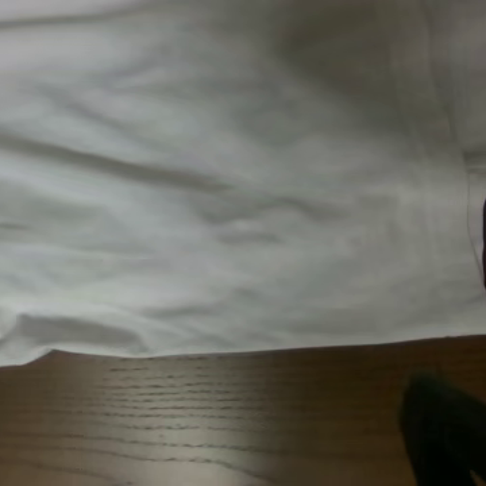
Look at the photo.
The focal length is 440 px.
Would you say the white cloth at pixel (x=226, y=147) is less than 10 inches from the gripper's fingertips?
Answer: Yes
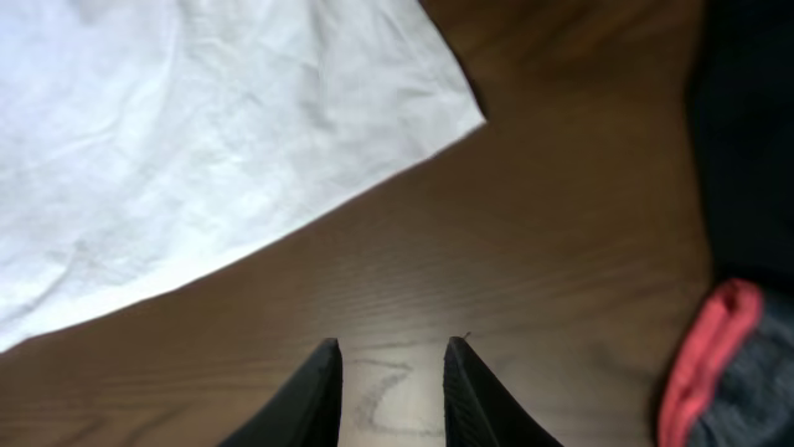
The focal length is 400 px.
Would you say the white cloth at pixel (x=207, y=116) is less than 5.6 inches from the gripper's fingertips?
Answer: No
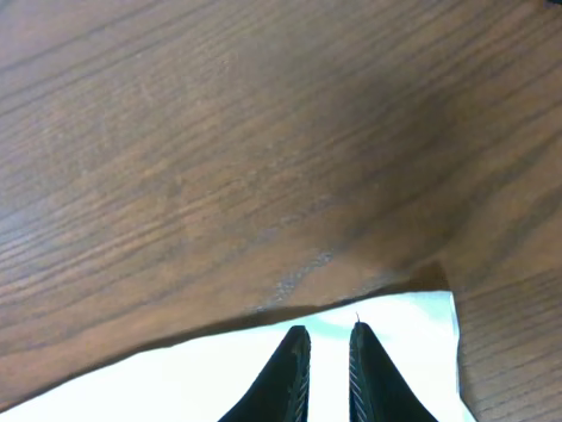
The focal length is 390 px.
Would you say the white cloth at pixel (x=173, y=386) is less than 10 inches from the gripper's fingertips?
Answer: Yes
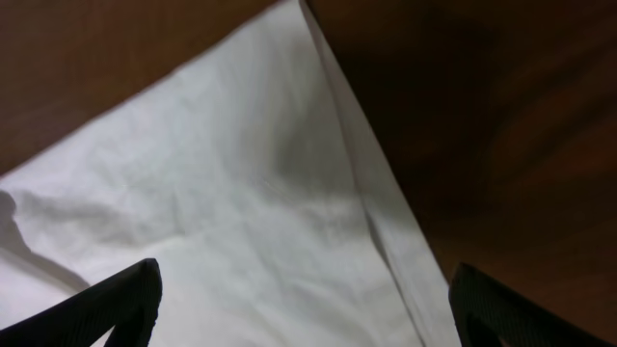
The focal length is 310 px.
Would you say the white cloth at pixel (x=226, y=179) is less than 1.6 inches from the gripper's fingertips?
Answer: No
